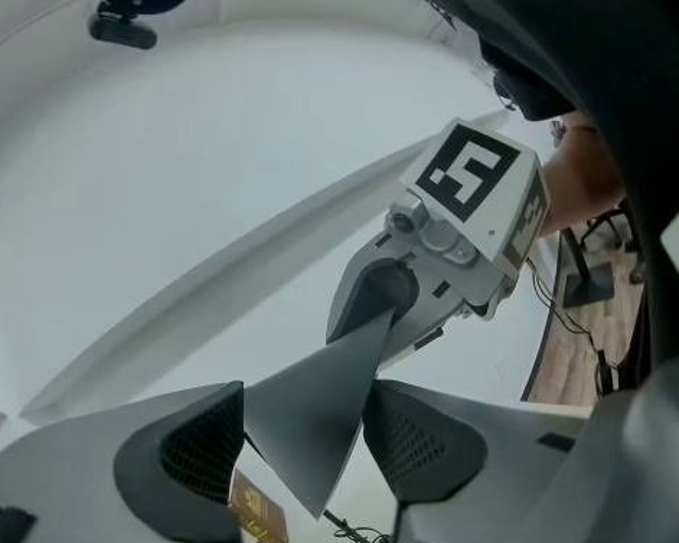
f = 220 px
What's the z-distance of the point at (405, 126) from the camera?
The point at (405, 126) lies at roughly 91.6 centimeters from the camera.

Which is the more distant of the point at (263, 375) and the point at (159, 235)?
Between the point at (263, 375) and the point at (159, 235), the greater distance from the camera belongs to the point at (263, 375).

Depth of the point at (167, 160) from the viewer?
The distance from the camera to the point at (167, 160) is 47.7 centimeters.

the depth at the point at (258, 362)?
The distance between the lens and the point at (258, 362) is 58.5 centimeters.

